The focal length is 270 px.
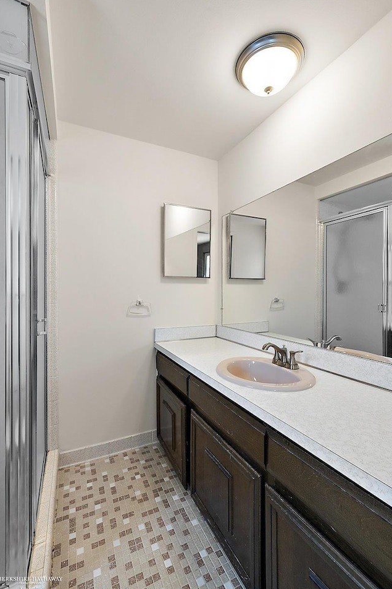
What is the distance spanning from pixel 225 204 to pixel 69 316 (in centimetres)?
152

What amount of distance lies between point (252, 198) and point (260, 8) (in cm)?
99

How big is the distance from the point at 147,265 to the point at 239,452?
4.73 feet

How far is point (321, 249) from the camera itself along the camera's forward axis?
1.45 m

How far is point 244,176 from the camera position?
2027 millimetres

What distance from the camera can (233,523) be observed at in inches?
43.4

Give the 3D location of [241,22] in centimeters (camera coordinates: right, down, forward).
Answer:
(19, -116, 113)

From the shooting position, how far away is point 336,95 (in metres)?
1.31

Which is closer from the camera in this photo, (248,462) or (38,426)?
(248,462)

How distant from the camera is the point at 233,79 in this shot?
4.69 ft

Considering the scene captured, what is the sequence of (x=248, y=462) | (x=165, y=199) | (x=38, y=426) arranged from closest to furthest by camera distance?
1. (x=248, y=462)
2. (x=38, y=426)
3. (x=165, y=199)

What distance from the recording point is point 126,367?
2.04 metres

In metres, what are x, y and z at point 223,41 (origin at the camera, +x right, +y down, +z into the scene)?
(0.12, -1.16, 1.22)

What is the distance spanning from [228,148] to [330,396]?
76.8 inches

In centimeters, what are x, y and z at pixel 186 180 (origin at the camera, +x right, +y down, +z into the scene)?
(-8, -96, 223)

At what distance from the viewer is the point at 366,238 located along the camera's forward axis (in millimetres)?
1232

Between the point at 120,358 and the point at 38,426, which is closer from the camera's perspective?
the point at 38,426

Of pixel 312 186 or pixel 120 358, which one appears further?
pixel 120 358

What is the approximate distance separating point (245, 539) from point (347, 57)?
83.3 inches

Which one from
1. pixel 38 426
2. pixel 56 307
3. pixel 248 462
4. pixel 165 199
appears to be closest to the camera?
pixel 248 462

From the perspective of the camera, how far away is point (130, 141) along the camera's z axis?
2021 mm

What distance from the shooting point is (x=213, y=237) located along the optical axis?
7.75 feet

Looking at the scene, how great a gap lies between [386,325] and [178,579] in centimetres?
141
